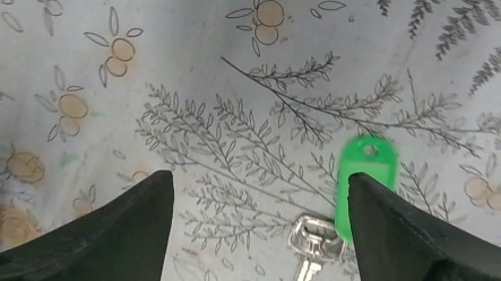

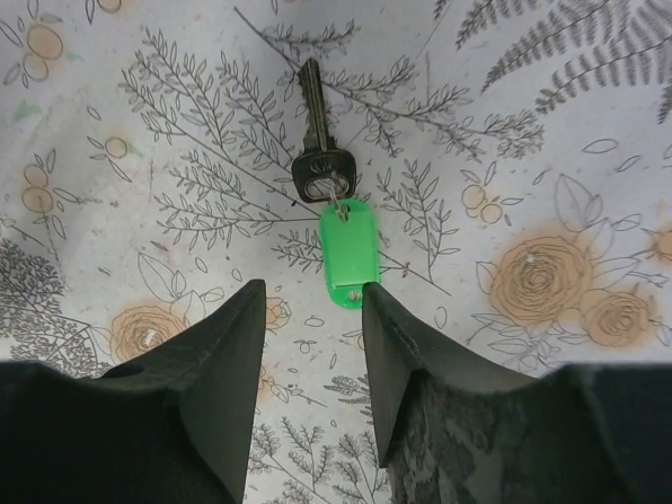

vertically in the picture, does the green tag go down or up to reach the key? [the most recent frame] up
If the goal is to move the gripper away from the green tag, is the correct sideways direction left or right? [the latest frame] left
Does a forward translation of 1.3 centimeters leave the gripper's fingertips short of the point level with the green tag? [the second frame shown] yes
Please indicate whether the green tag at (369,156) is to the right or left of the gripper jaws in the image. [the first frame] right
